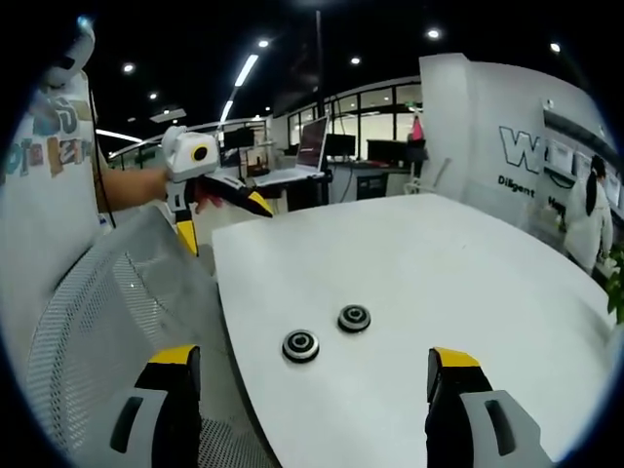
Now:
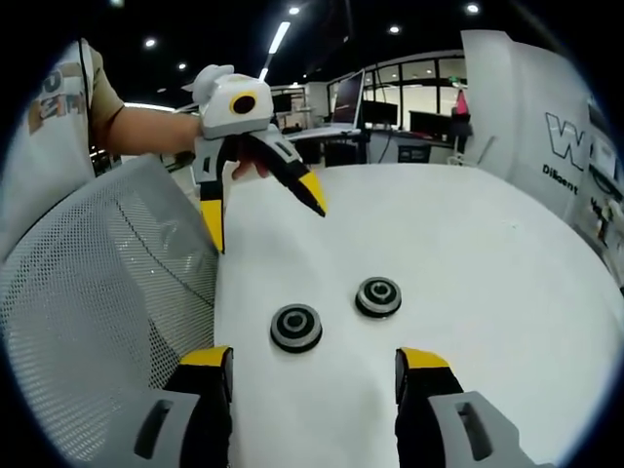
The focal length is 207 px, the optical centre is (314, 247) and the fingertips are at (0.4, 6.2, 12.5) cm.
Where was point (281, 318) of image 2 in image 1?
[290, 339]
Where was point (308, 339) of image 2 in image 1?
[311, 352]
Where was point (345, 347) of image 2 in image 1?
[336, 355]
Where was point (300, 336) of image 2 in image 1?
[306, 351]
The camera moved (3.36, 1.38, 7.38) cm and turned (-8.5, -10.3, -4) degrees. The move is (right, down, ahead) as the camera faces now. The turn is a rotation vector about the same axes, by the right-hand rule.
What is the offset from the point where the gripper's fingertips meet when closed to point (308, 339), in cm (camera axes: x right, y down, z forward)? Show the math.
Same point in image 1: (311, 352)
Lens distortion: small
Without the rotation = (311, 352) rotated by (8.5, 10.3, 4) degrees = (342, 317)
Disparity in x = 342 − 308 = 34 px
Pixels from centre = 342 − 314 = 28 px
Depth = (focal length × move right − pixels from centre × move ahead) / disparity = (207 × 3.36 − 28 × 7.38) / 34 = (695.52 − 206.64) / 34 = 488.88 / 34 = 14.4 cm
Right of the camera ≈ -0.5 cm
Down from the camera ≈ 6.9 cm
From the fingertips = (right, down, depth) − fingertips = (-0.5, 6.9, 14.4) − (0.4, 6.2, 12.5) = (-0.9, 0.7, 1.9) cm
Would the fingertips close on that exact spot? no
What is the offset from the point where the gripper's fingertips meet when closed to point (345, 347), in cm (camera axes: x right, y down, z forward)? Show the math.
Same point in image 1: (336, 355)
Lens distortion: too large to triangulate
Depth by eye ≈ 15.9 cm
Right of the camera ≈ 2.6 cm
Down from the camera ≈ 8.5 cm
From the fingertips = (right, down, depth) − fingertips = (2.6, 8.5, 15.9) − (0.4, 6.2, 12.5) = (2.2, 2.3, 3.4) cm
Would the fingertips close on that exact spot? no
